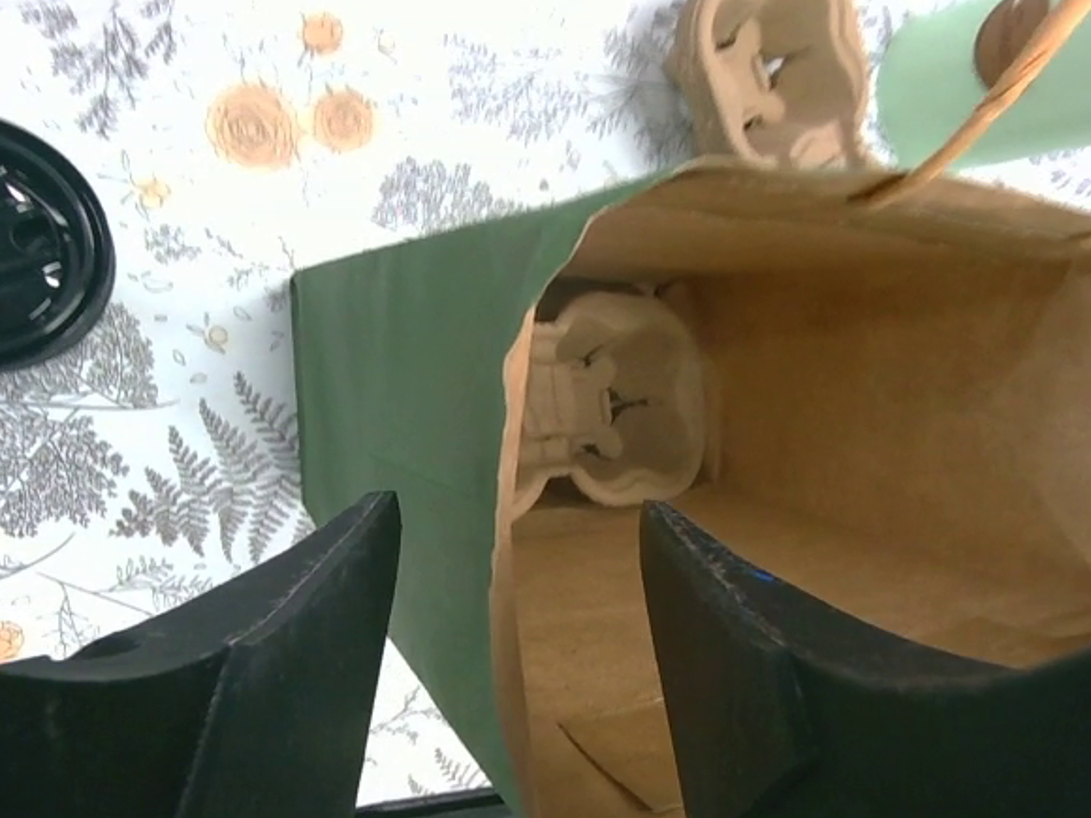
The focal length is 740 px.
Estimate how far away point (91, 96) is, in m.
0.299
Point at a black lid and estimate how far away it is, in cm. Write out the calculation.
Pixel: (25, 254)
Edges: (25, 132), (25, 365)
Span in the image = 365 - 132 = 233 px
Actual span ~ 8.3 cm
Depth = focal length * actual span / span in the image = 740 * 8.3 / 233 = 26.4 cm
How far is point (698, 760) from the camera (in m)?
0.100
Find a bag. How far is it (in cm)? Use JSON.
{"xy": [911, 367], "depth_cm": 27.9}
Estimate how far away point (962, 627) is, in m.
0.230
